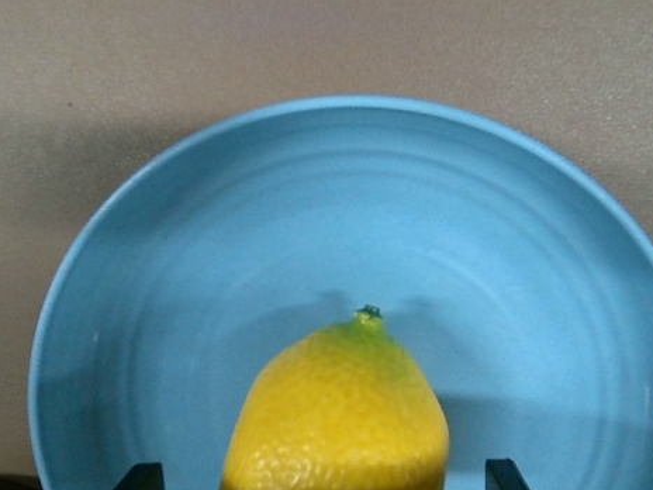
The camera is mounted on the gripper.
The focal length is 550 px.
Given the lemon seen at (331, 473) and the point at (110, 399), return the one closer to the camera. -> The lemon seen at (331, 473).
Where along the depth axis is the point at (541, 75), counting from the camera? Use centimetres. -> It's about 15.7 centimetres away.
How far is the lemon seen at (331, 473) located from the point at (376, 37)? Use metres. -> Best guess: 0.121 metres.
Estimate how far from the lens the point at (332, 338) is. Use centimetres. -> The point at (332, 338) sits about 14.4 centimetres away.
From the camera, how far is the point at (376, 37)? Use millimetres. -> The point at (376, 37) sits about 162 millimetres away.
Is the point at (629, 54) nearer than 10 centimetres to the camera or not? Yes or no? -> No
